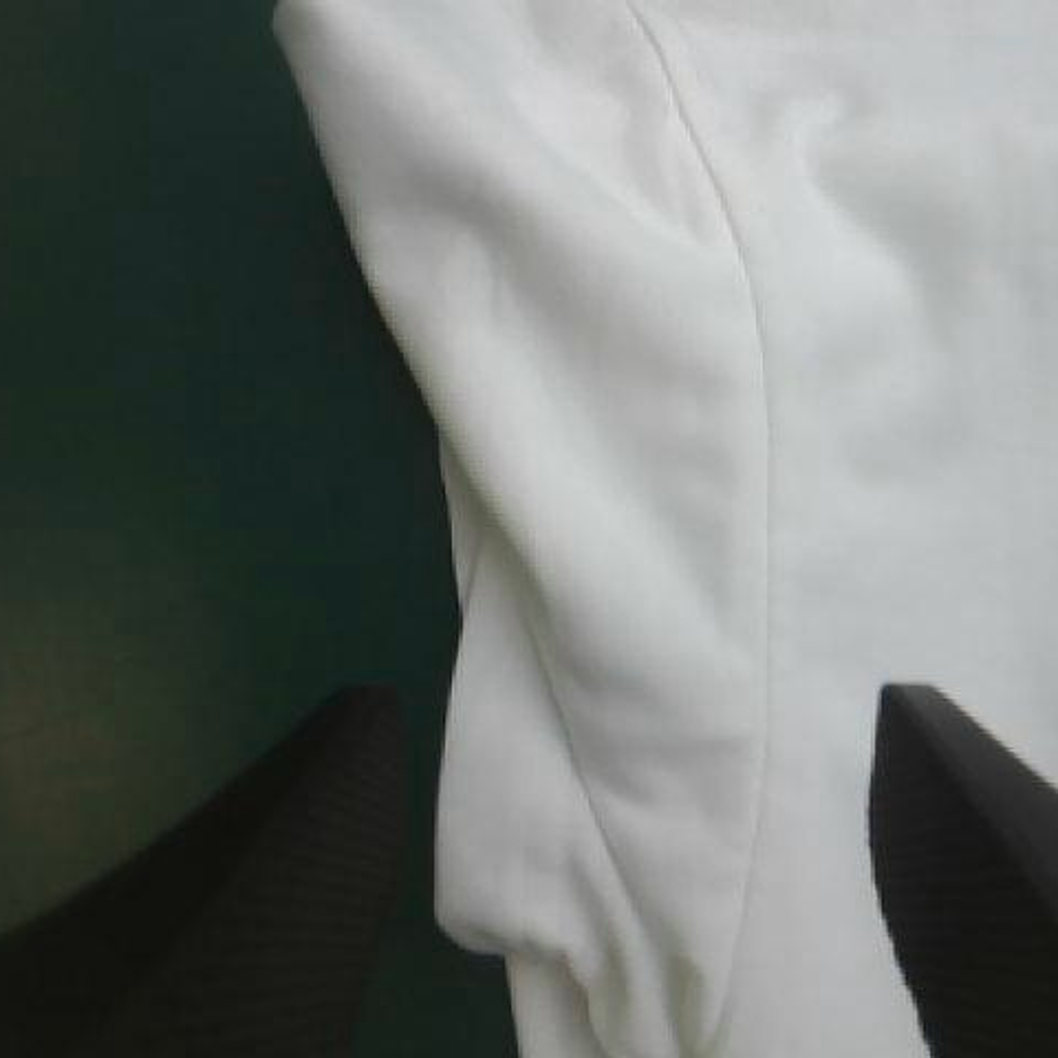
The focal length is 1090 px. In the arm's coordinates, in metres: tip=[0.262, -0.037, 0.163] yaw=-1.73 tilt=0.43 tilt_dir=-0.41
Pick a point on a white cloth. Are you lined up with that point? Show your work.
White cloth: pixel (860, 342)
Spot straight below the gripper: (602, 682)
Gap right in the image ≈ 0.052 m
Gap up in the image ≈ 0.061 m
Image right, in the arm's axes = (cos(yaw), sin(yaw)) = (cos(-1.73), sin(-1.73)) = (-0.159, -0.987)
Image up, in the arm's axes = (-sin(yaw), cos(yaw)) = (0.987, -0.159)
Move = gap right * image right + gap up * image up = 0.052 * (-0.159, -0.987) + 0.061 * (0.987, -0.159) = (0.052, -0.061) m
New position = tip + move = (0.262, -0.037) + (0.052, -0.061) = (0.314, -0.098) m
Length of the move = sqrt(0.052^2 + (-0.061)^2) = 0.080 m
Lined up (within 0.02 m)? 0.080 >= 0.02, so no
